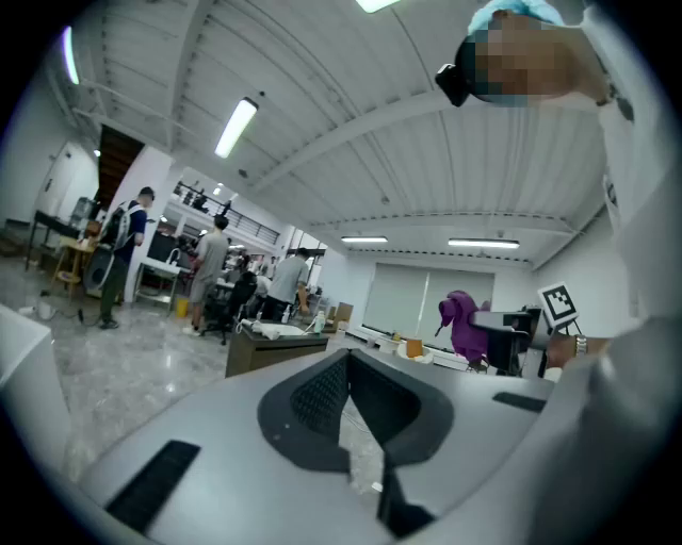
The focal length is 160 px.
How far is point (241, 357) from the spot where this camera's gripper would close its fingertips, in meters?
1.306

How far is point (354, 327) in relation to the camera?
16.501 ft

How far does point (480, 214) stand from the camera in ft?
6.645

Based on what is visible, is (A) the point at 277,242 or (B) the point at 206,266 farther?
(A) the point at 277,242

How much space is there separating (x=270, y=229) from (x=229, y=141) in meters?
4.382

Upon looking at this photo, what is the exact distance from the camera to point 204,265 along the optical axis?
5.637 feet

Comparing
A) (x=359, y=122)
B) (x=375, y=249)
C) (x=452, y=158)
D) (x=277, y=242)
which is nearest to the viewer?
(x=359, y=122)

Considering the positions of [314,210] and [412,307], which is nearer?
[314,210]

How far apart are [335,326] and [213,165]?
5235 millimetres

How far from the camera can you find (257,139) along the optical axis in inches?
67.84

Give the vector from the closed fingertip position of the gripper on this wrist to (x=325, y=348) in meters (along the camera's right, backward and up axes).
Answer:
(-0.204, -1.411, -0.736)

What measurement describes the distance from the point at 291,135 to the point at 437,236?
3251mm

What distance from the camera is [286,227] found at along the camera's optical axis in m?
5.957

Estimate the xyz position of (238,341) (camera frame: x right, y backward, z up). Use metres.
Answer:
(-0.821, -1.046, -0.544)

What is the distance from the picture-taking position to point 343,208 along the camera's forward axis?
3152mm

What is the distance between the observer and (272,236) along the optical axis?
5.754m

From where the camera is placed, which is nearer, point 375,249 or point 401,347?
point 401,347

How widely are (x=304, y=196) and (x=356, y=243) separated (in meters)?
2.404

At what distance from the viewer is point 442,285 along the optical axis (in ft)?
13.191

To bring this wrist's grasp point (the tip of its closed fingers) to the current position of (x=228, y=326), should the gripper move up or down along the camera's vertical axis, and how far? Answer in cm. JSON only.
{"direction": "down", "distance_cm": 91.5}

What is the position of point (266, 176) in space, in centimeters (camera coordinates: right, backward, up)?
(-131.8, -233.6, 160.2)

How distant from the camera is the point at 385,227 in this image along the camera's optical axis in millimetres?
3135

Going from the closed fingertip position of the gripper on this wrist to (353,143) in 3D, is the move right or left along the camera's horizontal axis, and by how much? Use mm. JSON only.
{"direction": "right", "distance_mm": 89}

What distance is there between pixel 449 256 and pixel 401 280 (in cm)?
155.6

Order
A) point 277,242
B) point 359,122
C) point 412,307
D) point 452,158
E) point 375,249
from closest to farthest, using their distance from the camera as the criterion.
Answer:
point 359,122, point 452,158, point 412,307, point 375,249, point 277,242

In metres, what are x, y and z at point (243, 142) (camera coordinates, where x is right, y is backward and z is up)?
(-1.503, -1.765, 1.911)

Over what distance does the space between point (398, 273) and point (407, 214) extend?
2443 mm
